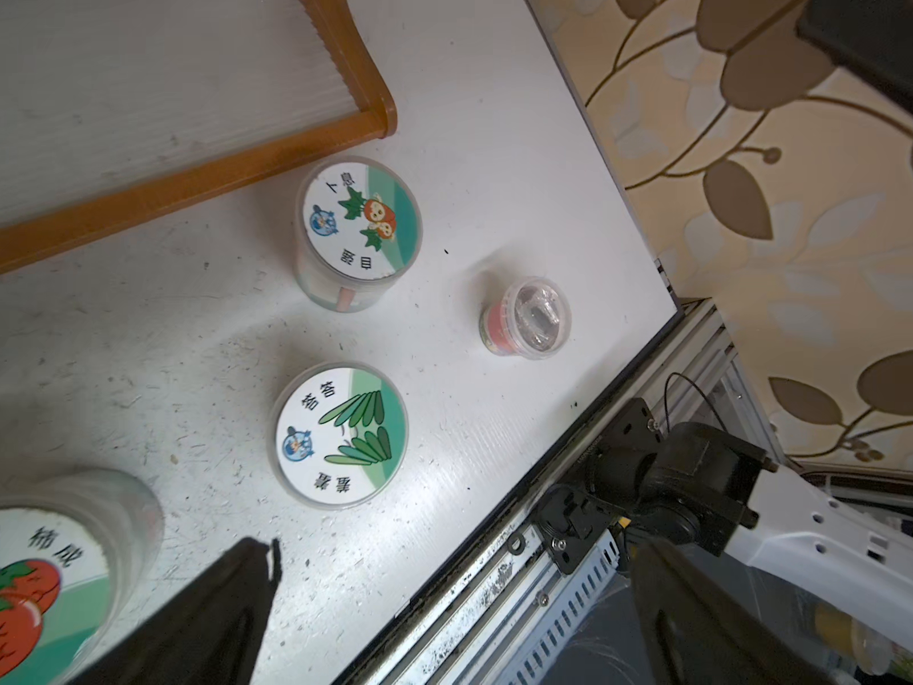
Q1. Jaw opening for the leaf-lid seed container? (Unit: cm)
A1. Something like 7.7 cm.

